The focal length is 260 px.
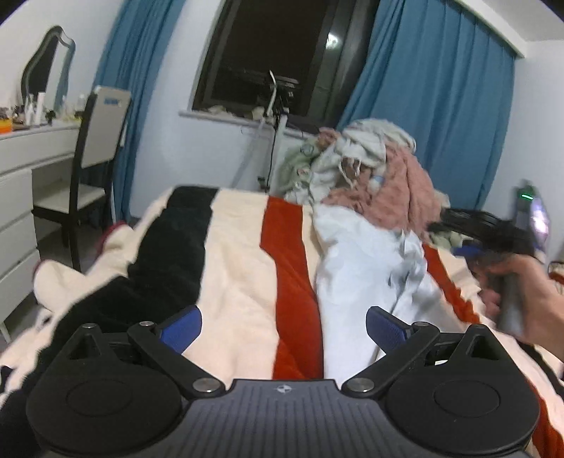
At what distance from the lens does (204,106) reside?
1.550 meters

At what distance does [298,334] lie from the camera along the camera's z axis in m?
0.276

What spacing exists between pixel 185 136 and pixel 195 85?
356mm

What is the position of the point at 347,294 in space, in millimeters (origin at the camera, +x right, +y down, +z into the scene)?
(85, 67, 357)

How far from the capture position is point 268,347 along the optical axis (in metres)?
0.244

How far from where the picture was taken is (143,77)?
4.098 feet

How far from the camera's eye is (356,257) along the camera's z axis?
45.8 centimetres

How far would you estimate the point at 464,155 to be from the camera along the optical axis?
64.61 inches

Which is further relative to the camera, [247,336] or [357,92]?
[357,92]

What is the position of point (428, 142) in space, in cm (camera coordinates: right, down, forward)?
(104.7, -75.7, 162.7)

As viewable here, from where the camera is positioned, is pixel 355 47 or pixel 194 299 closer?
pixel 194 299

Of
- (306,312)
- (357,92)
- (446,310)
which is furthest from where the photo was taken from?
(357,92)

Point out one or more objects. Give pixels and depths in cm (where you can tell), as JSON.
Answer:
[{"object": "crumpled white garment", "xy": [367, 261], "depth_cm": 46.4}, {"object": "white dresser", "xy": [21, 183]}, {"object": "striped bed blanket", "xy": [240, 268], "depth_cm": 35.3}]

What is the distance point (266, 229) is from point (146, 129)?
5.032 ft

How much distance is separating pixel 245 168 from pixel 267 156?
0.147 meters

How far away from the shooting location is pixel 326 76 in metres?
1.557

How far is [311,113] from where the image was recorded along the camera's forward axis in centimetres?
166.7

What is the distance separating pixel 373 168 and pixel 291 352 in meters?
1.167
